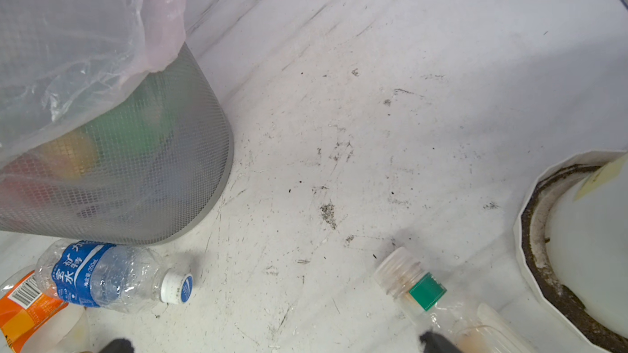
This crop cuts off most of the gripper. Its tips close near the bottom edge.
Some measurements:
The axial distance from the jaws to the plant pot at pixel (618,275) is 8.1cm.
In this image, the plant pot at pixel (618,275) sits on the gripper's right.
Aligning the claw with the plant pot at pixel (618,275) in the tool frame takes 22.1cm to the right and 5.1cm down.
